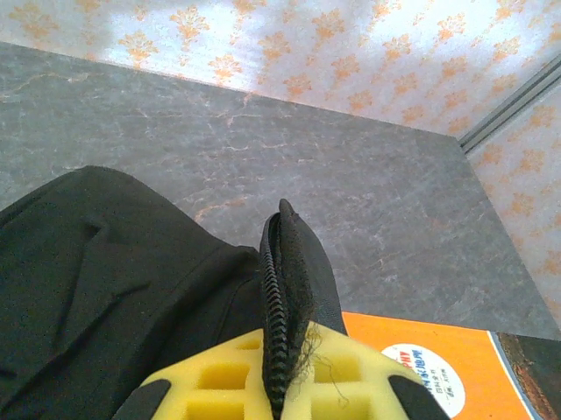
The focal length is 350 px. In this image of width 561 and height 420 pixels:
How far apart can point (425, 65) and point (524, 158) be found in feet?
1.053

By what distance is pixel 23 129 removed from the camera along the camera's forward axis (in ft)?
1.444

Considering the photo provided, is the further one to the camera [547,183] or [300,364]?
[547,183]

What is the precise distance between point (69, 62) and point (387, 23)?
0.515 meters

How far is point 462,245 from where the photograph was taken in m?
0.648

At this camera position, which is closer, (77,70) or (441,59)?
(77,70)

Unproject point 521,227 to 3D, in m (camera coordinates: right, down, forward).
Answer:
(0.536, 0.037, 0.745)

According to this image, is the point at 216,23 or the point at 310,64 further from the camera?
the point at 310,64

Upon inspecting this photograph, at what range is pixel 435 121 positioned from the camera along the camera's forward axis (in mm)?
799

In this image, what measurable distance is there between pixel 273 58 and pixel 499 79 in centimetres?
48.7

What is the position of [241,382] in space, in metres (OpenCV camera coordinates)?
(-0.007, 0.036, 0.072)

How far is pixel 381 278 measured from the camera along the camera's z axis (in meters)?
0.534

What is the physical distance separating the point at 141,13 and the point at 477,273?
0.708 metres

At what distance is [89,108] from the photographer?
496 mm

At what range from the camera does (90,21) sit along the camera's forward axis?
507 millimetres

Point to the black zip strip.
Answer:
(279,297)

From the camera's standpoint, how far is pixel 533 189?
2.395ft

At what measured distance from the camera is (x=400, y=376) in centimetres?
6.3
